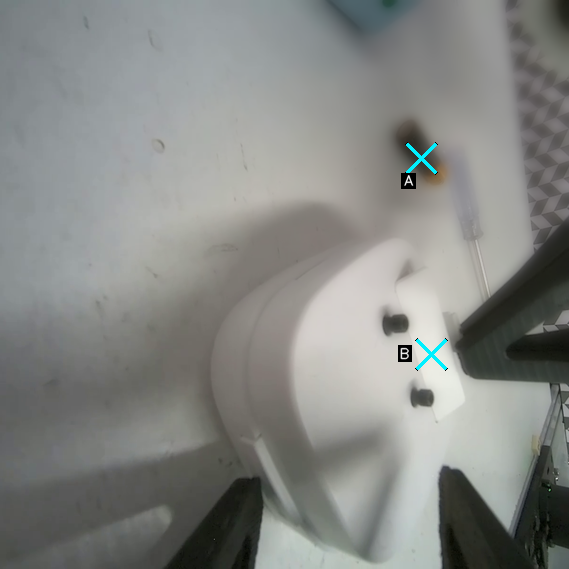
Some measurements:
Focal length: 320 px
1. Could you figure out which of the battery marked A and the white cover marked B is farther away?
battery
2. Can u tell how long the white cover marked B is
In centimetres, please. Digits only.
5.8
